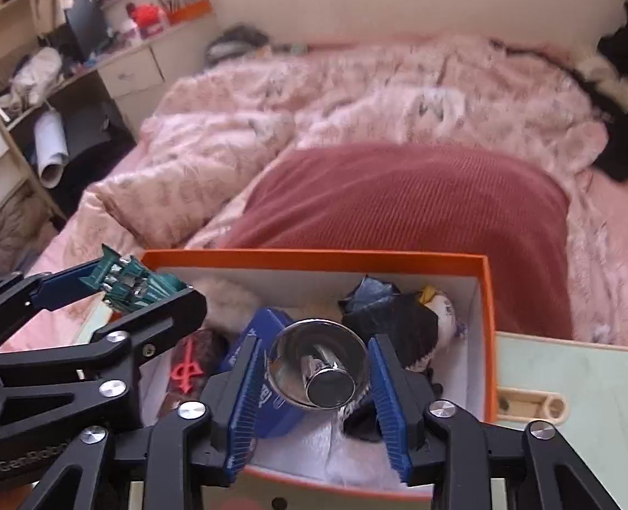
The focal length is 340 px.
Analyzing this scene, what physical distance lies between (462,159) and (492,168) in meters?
0.030

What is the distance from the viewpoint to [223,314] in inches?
9.09

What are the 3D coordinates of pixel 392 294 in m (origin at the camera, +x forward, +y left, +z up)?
(0.168, -0.040, -0.020)

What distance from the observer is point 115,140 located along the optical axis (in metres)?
1.331

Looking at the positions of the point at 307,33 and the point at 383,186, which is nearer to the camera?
the point at 383,186

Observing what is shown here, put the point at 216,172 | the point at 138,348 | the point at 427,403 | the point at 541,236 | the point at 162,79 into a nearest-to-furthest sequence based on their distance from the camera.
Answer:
the point at 427,403, the point at 138,348, the point at 541,236, the point at 216,172, the point at 162,79

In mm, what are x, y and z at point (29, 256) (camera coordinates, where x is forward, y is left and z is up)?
(1352, 1522, -7)

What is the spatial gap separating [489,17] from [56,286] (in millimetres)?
1287

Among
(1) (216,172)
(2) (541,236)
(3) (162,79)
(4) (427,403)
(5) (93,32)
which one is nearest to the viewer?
(4) (427,403)

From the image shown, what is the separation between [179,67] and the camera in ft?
3.633

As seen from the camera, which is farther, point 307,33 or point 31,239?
point 31,239

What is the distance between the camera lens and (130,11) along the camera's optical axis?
3.998ft

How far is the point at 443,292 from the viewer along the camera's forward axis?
0.629 feet

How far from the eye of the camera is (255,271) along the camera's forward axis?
225 millimetres

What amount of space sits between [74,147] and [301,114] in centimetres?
128.3

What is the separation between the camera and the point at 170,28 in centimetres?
100.7

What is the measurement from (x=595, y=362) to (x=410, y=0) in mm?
1202

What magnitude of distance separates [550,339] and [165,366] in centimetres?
29.2

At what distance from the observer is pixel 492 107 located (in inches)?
19.36

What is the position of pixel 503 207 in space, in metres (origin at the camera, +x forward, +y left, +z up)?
(0.225, -0.142, 0.036)

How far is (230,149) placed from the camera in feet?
1.832

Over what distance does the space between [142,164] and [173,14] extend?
837 millimetres

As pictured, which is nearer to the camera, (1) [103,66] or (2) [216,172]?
(2) [216,172]
